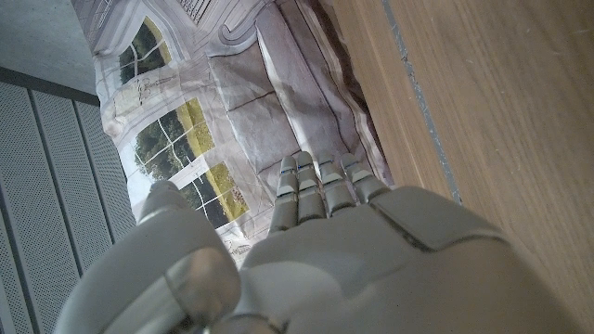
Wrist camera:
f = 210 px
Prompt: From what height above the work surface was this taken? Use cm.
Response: The camera is at 15.9 centimeters.

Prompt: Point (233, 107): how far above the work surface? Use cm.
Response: It's 35.1 centimeters up.

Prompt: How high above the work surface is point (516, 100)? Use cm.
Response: It's 0.0 centimeters up.

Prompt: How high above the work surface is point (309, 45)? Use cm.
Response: Its height is 9.8 centimeters.

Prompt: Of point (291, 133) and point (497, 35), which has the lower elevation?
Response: It's point (497, 35).

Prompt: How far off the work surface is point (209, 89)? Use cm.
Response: Its height is 40.3 centimeters.

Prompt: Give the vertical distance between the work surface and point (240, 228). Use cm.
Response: Its height is 44.5 centimeters.

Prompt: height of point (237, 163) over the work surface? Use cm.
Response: It's 38.8 centimeters up.

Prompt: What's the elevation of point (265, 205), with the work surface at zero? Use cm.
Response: It's 35.8 centimeters up.

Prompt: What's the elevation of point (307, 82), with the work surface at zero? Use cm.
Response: Its height is 13.4 centimeters.

